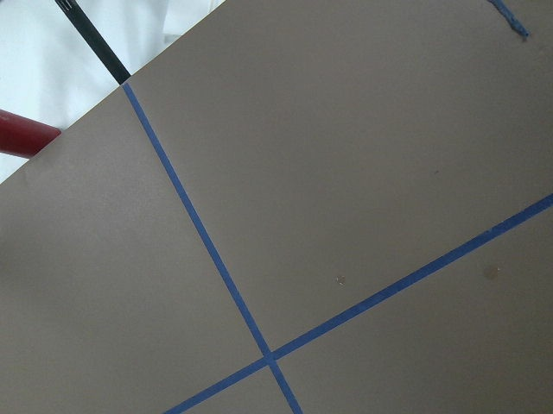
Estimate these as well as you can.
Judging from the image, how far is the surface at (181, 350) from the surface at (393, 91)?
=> approx 38.4 cm
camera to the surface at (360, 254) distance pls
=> Depth: 43.0 cm.
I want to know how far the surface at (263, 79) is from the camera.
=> The camera is 47.8 cm from the surface at (263, 79).
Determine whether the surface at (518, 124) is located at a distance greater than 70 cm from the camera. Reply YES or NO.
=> NO
